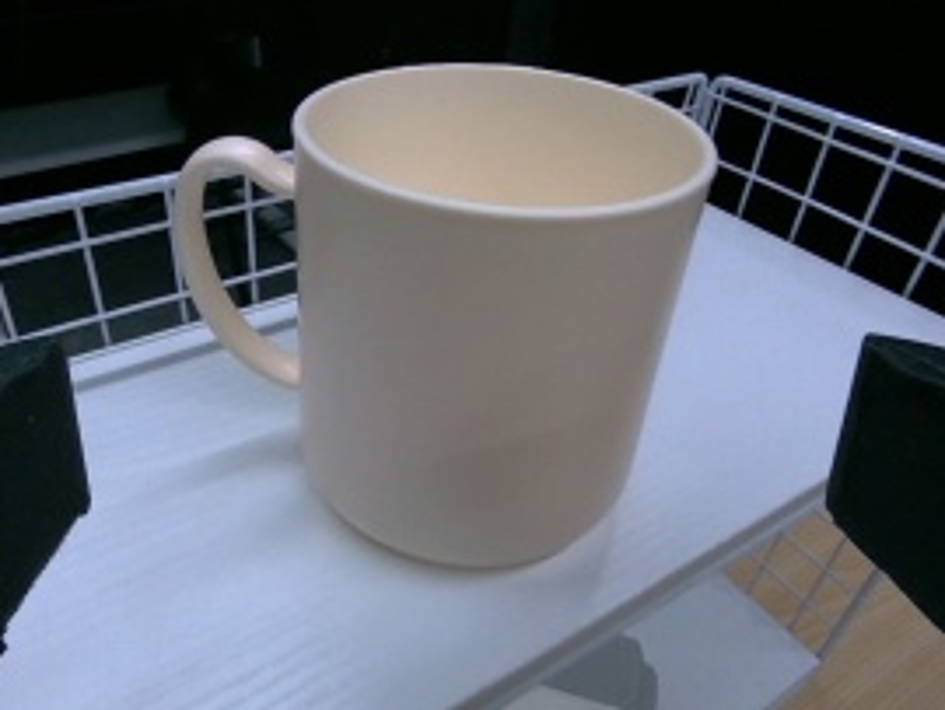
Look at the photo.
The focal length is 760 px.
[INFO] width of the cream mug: 112 millimetres.
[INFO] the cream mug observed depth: 127 millimetres.
